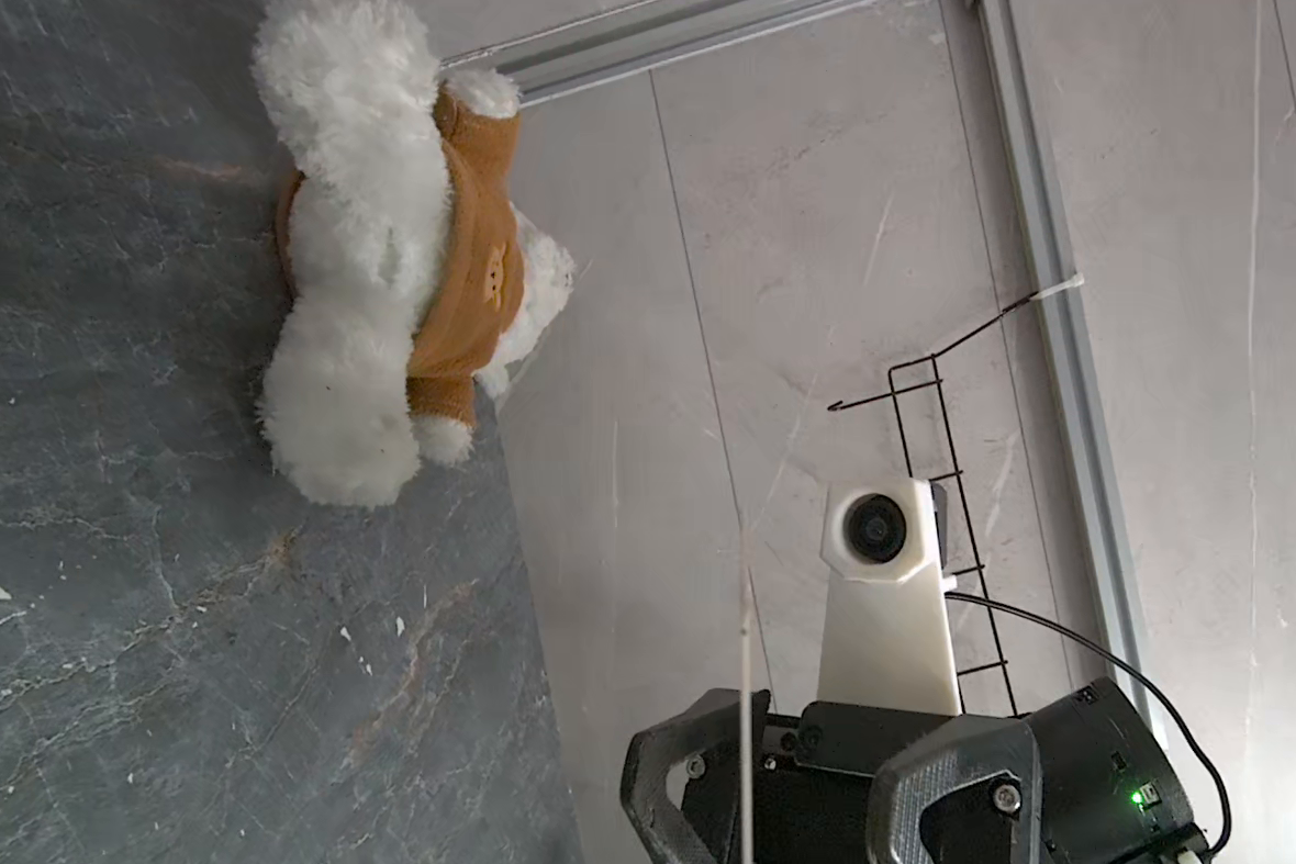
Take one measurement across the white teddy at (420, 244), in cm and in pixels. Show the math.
Physical size ≈ 17.4 cm
Opposite edges: (281, 247), (554, 242)
Size in the image = √((554 - 281)² + (247 - 242)²) = 273 px
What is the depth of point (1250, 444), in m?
0.608
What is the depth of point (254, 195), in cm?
38.6
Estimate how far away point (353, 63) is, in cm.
29.2
